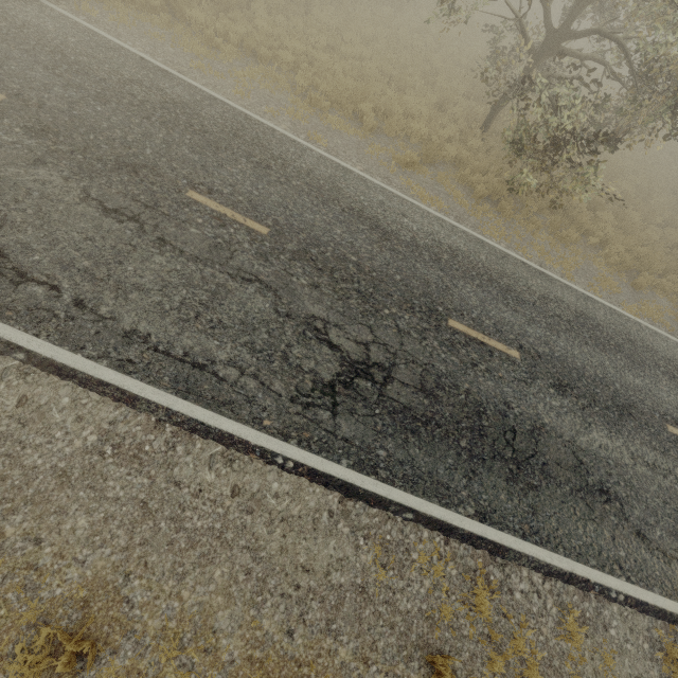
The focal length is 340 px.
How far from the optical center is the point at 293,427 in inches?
198

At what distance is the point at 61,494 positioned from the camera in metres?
3.94

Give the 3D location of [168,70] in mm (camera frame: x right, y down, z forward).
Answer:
(-4154, -6560, 8281)

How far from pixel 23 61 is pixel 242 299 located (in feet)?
21.9

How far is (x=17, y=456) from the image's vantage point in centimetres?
397

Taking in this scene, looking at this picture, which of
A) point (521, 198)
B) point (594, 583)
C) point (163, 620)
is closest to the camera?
point (163, 620)

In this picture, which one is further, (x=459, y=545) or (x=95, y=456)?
(x=459, y=545)

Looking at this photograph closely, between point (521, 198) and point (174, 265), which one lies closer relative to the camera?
point (174, 265)

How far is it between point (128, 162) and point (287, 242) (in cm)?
322

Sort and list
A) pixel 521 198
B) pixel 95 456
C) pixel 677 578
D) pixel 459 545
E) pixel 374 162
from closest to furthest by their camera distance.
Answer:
pixel 95 456
pixel 459 545
pixel 677 578
pixel 374 162
pixel 521 198

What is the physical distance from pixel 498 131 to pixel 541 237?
20.0 ft

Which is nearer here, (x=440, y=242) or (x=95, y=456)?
(x=95, y=456)

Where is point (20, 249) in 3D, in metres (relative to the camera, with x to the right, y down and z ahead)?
(-4.62, -1.30, 4.92)

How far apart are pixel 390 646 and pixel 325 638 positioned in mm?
869

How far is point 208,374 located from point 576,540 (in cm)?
662

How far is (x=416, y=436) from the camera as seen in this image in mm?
5602

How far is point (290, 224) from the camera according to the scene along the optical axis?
693 centimetres

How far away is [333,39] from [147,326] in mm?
13251

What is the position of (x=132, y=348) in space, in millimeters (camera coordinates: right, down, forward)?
(-2923, 128, 4809)

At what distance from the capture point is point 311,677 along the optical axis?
3.89m

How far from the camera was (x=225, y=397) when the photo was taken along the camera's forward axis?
193 inches

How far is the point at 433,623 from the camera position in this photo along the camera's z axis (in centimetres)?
457

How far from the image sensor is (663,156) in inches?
834
